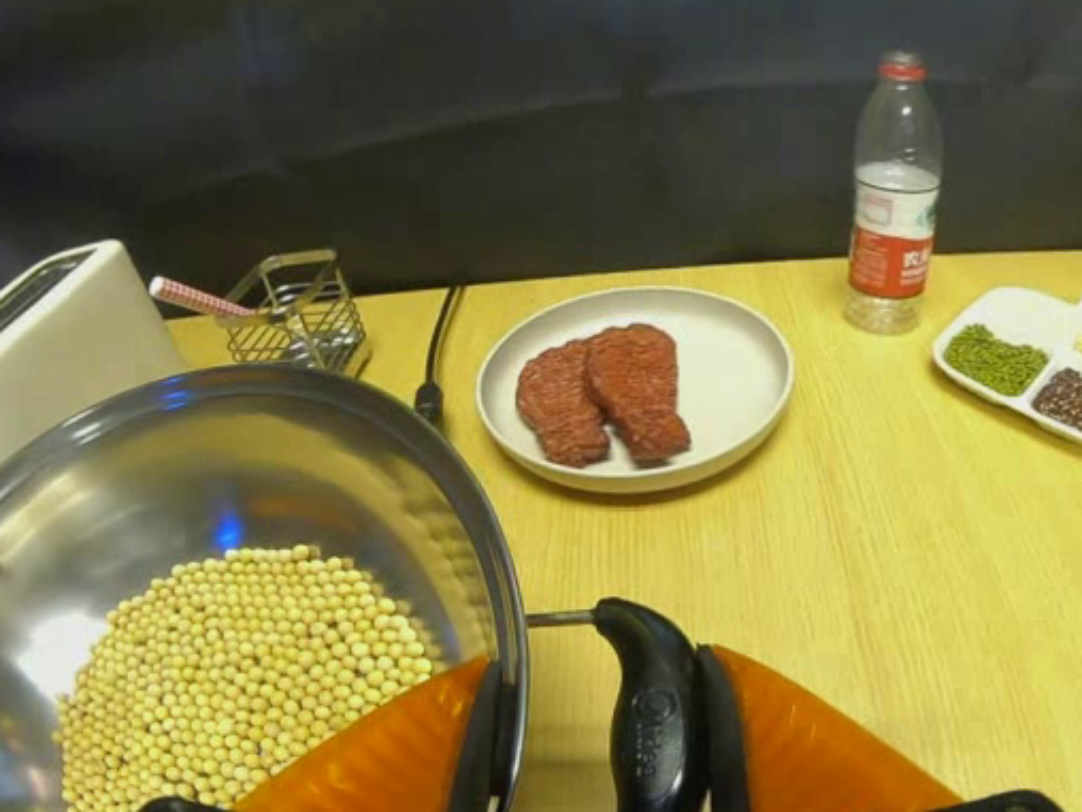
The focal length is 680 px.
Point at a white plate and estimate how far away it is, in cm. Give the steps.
Location: (733, 346)
Edge pixels: (478, 390), (789, 390)
Size in pixels = 789 − 478 = 311 px
True size ≈ 20.2 cm
Distance from the camera = focal length × true size / size in pixels = 680 × 20.2 / 311 = 44.2 cm
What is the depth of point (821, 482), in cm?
36.7
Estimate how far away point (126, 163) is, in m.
0.529
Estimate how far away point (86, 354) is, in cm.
36.2
